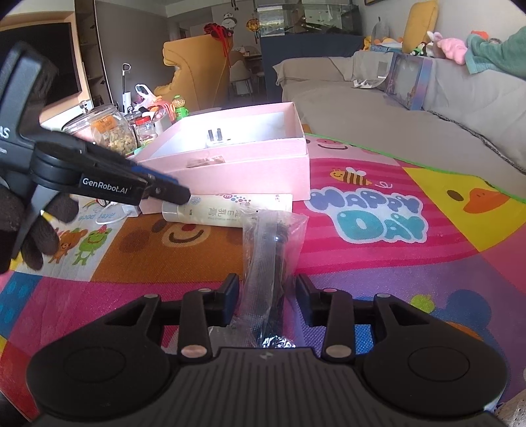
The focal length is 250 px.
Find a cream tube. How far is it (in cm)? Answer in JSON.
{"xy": [230, 209], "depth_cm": 23.0}
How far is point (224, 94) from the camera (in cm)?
217.4
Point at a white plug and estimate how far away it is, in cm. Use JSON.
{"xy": [215, 138], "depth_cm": 38.8}
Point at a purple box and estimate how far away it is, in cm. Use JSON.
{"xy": [408, 82], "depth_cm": 91.1}
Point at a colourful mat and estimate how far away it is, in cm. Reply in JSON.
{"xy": [378, 223], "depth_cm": 21.9}
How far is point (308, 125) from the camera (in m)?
0.858
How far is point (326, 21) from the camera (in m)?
1.796
